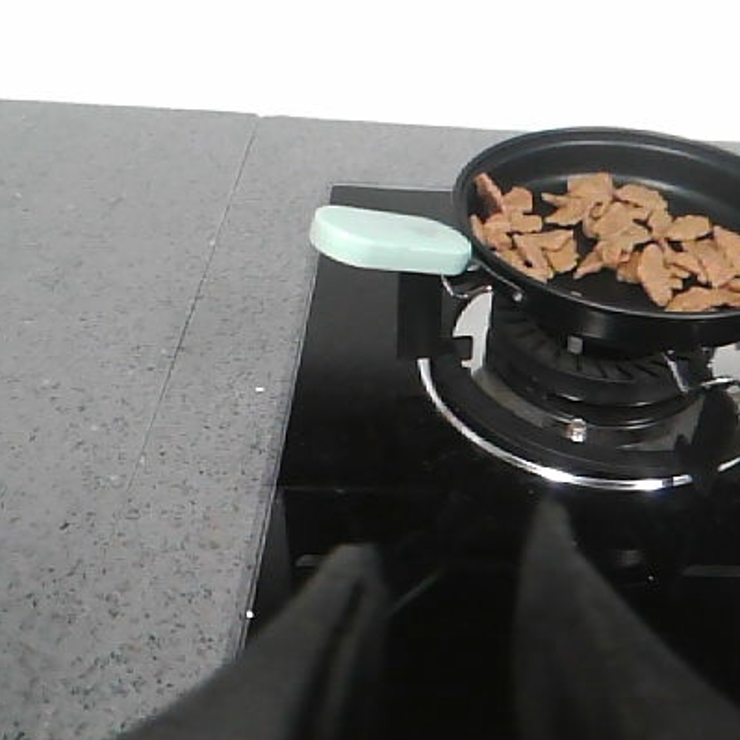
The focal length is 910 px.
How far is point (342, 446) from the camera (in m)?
0.405
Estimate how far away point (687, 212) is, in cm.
45.1
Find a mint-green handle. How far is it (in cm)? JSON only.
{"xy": [370, 240], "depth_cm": 31.0}
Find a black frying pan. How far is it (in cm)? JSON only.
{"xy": [709, 180], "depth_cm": 45.4}
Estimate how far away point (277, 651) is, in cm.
9.0
